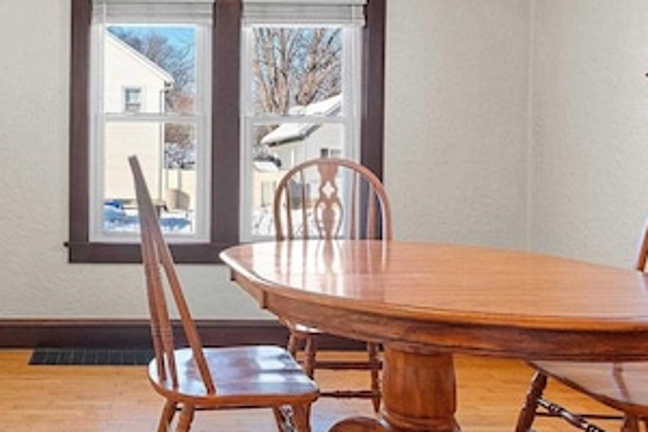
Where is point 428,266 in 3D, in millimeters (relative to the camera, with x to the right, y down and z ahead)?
(276, 136, 2078)

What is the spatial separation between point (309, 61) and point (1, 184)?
1.90m

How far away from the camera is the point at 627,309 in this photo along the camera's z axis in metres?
1.55

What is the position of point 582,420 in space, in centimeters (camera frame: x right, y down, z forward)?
(72, 58, 228)

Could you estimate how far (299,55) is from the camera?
13.4 feet

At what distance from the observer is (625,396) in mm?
1932

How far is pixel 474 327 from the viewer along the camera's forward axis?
4.79 ft

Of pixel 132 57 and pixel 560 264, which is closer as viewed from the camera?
pixel 560 264

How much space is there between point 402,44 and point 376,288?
2673mm

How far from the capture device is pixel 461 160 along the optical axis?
4.18 metres

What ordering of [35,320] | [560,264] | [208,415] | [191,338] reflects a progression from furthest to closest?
[35,320]
[208,415]
[560,264]
[191,338]

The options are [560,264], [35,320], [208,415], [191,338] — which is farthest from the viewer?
[35,320]

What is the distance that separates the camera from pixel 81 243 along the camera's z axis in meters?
3.75

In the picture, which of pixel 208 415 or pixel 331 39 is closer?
pixel 208 415

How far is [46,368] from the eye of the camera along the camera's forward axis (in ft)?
11.0

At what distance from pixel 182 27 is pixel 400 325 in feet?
9.45

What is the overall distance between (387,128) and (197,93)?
109 centimetres

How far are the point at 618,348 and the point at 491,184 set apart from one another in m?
2.81

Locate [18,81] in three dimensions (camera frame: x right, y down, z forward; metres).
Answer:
(-1.68, -0.74, 3.60)

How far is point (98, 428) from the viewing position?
268 cm

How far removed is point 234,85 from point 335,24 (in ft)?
2.18

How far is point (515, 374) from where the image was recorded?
3.84 m
